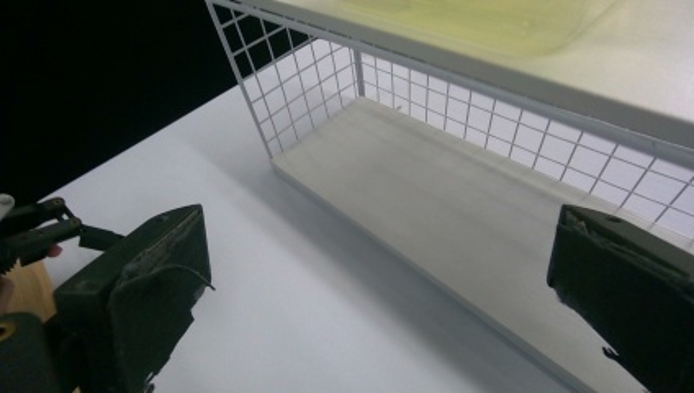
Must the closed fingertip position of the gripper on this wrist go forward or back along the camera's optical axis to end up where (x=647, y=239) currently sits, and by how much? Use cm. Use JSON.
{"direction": "back", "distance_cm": 4.2}

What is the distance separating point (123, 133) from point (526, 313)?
3.204 ft

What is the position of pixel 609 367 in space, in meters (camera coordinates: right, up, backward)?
(0.168, -0.110, -0.226)

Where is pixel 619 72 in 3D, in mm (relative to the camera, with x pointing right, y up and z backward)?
(94, 43, -122)

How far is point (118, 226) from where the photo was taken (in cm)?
39.1

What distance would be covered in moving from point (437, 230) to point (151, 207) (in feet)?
1.036

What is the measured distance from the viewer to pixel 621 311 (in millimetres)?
71

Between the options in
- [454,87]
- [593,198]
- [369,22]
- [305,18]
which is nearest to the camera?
[369,22]

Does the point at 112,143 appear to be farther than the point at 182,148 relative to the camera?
Yes

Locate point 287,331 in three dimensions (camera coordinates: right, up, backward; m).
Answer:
(-0.048, -0.110, -0.288)

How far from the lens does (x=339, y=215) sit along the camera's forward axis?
0.344m

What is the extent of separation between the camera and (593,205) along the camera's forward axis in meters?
0.304

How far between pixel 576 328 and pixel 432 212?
0.451 feet

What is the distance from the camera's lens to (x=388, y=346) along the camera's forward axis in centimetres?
26.8

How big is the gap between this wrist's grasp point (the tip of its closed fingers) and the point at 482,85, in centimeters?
7.8

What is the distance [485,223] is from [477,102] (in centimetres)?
19.4

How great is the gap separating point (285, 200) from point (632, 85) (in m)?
0.311

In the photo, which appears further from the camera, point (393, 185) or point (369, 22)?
point (393, 185)

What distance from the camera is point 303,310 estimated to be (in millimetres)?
298

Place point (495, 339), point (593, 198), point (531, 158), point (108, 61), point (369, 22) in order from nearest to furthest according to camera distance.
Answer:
point (369, 22) < point (495, 339) < point (593, 198) < point (531, 158) < point (108, 61)

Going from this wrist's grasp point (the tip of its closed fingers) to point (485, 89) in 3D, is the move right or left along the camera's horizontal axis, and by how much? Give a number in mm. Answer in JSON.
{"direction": "right", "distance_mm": 48}

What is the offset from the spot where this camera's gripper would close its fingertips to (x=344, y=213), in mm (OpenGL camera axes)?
(-11, -10, -226)

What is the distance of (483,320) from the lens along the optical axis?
26.3 cm

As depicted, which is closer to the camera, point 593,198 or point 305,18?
point 305,18

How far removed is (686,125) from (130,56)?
38.50 inches

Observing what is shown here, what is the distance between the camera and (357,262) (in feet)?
1.046

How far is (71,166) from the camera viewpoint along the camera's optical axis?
0.896m
